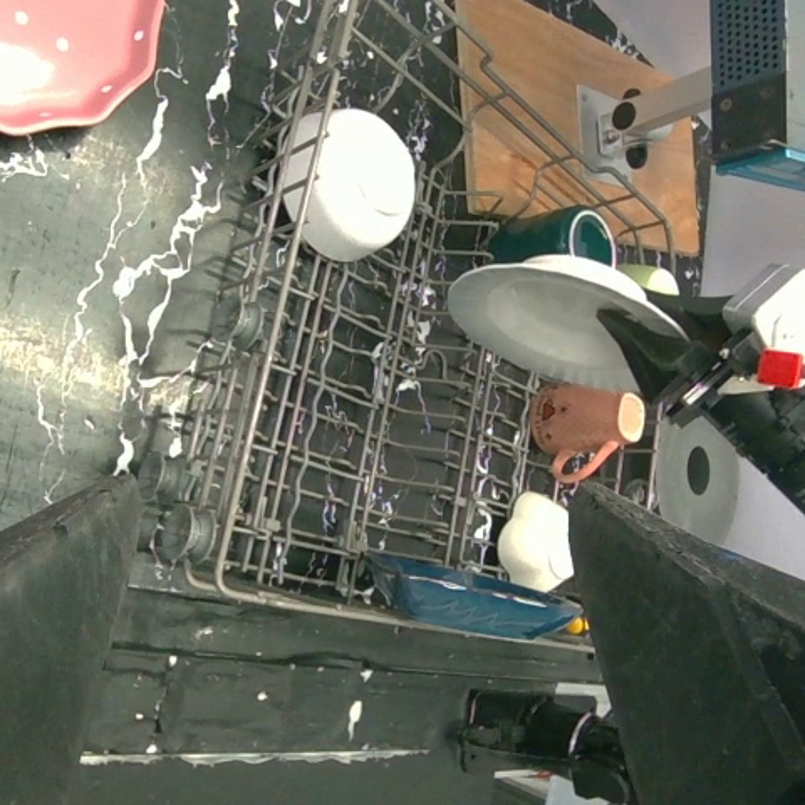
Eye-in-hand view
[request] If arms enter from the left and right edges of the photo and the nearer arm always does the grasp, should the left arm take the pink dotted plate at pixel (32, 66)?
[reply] Yes.
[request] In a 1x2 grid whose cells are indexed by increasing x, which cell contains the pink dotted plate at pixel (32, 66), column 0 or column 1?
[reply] Column 0.
